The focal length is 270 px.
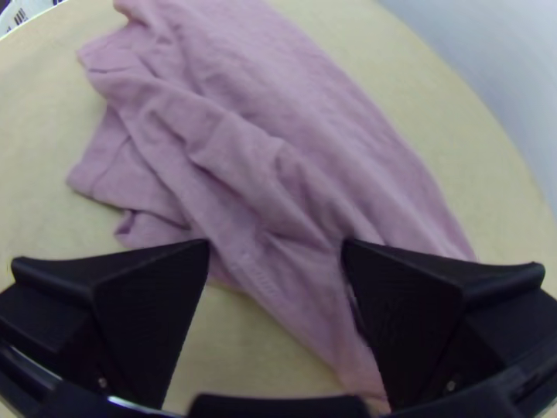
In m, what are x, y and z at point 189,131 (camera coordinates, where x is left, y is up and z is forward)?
(0.045, 0.038, 0.125)

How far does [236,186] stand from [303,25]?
0.727ft

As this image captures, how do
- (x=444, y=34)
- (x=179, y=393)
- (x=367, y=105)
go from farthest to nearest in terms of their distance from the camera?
(x=444, y=34) → (x=367, y=105) → (x=179, y=393)

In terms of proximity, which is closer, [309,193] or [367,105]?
[309,193]

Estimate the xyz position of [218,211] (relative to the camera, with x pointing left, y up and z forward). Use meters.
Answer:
(0.027, -0.002, 0.120)

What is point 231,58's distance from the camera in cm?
13.9

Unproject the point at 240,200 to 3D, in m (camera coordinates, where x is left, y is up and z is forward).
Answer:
(0.017, 0.004, 0.121)

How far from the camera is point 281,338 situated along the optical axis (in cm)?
12.6

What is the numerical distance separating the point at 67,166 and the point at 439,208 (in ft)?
0.829

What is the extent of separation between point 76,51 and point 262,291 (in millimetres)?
296

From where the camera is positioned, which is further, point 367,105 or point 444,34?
point 444,34

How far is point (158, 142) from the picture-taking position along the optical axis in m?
0.128

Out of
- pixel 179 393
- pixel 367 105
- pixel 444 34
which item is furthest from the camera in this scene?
pixel 444 34

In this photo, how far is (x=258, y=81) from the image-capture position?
0.133m

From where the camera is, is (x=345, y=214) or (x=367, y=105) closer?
(x=345, y=214)

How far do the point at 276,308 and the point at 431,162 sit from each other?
162 mm

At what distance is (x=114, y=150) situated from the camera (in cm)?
13.1

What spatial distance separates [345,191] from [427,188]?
0.072 m

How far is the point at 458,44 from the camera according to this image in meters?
0.276

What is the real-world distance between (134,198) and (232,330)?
0.084 meters

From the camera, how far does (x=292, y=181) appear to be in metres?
0.116

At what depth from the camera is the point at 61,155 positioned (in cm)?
14.3

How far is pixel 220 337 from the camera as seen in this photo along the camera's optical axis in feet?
0.406
